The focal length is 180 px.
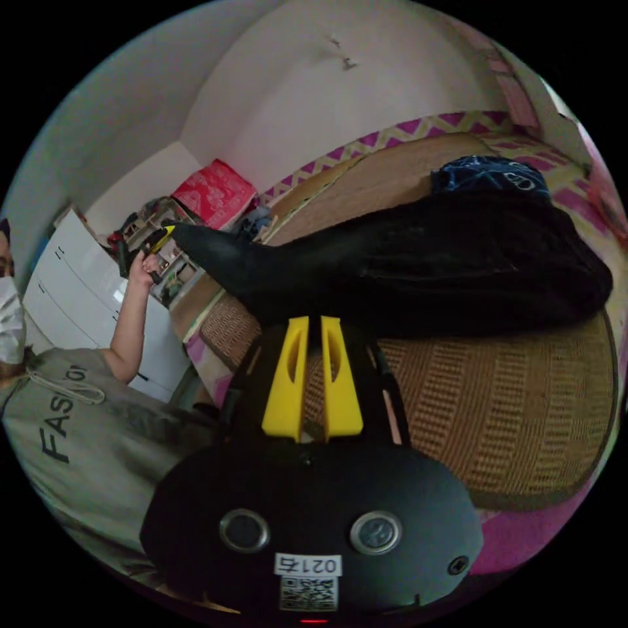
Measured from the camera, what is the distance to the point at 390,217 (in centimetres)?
46.1

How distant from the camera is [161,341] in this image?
2329 mm

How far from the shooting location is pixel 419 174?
1.988 ft

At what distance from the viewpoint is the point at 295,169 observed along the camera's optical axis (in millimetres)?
2379

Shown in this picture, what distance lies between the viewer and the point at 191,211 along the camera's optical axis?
2.65 m

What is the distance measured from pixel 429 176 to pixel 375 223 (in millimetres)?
451

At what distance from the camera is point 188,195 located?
250.7 centimetres

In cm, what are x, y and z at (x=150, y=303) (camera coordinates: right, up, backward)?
(-249.1, 24.1, -211.4)

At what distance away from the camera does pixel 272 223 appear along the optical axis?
112.0cm

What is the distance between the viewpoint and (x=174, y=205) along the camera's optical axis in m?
2.58

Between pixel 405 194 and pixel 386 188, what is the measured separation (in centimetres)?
16.0

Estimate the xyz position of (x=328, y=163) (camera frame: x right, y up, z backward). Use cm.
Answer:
(18.1, 219.3, -207.0)

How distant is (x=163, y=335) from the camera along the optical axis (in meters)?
2.36

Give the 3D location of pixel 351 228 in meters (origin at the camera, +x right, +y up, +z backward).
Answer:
(0.113, 0.286, -0.538)
